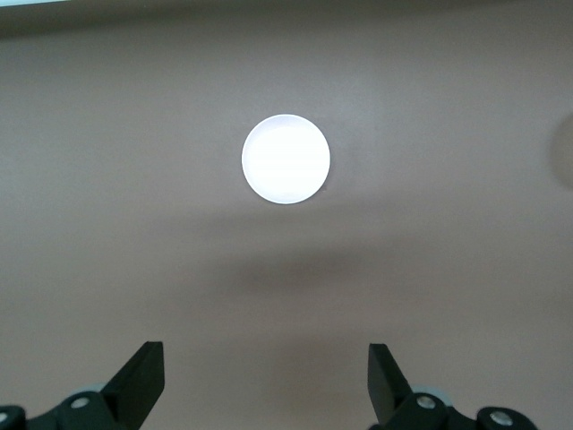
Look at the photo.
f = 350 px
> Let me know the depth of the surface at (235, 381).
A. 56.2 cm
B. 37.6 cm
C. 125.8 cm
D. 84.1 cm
A
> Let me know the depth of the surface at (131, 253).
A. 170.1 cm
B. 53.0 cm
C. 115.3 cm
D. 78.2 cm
B
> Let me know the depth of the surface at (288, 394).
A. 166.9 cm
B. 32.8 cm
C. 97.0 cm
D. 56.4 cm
D
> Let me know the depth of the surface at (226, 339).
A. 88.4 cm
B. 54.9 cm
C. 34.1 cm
B
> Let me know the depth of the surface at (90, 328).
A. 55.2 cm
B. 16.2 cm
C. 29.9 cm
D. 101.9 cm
A
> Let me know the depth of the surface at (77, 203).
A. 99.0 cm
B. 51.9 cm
B
